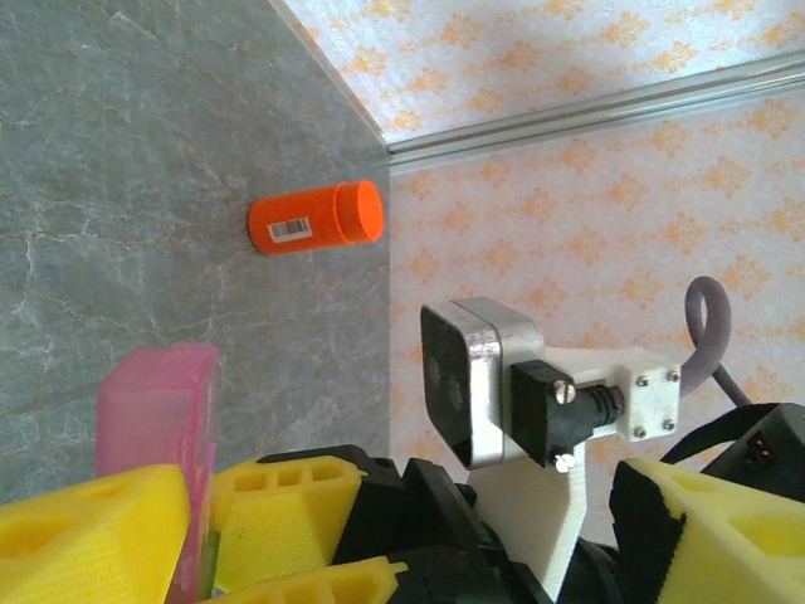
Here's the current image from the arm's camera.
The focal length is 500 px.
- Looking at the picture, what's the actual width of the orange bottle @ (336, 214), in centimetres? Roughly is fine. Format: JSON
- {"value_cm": 5}
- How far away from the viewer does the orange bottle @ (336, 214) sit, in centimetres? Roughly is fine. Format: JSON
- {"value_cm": 40}
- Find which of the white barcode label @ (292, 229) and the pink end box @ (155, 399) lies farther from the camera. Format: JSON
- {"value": "white barcode label"}
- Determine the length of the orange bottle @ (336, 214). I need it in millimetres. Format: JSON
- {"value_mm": 118}
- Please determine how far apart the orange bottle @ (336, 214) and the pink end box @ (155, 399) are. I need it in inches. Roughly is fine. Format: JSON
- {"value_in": 12}
